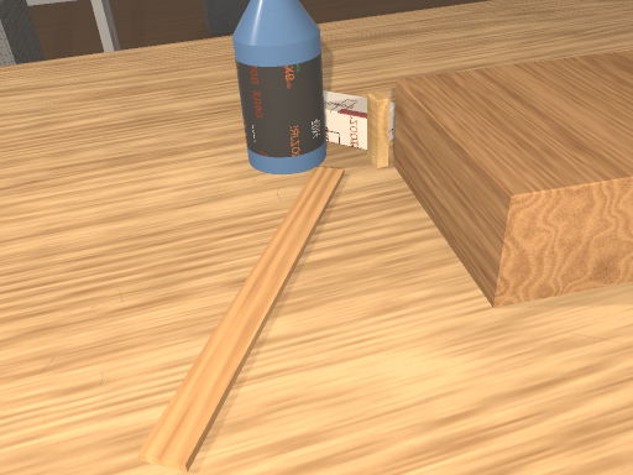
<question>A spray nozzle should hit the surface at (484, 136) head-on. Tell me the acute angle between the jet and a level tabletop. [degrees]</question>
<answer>90</answer>
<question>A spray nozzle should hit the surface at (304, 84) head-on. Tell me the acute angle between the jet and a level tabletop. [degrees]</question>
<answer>0</answer>
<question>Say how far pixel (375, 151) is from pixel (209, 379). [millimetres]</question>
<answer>238</answer>
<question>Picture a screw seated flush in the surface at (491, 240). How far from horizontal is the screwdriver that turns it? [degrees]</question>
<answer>0</answer>
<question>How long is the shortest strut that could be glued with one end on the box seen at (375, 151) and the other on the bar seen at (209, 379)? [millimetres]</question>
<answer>27</answer>
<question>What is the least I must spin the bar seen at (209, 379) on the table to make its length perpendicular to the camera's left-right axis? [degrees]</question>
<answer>19</answer>
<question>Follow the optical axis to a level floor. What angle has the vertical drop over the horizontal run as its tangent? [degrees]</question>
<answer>35</answer>
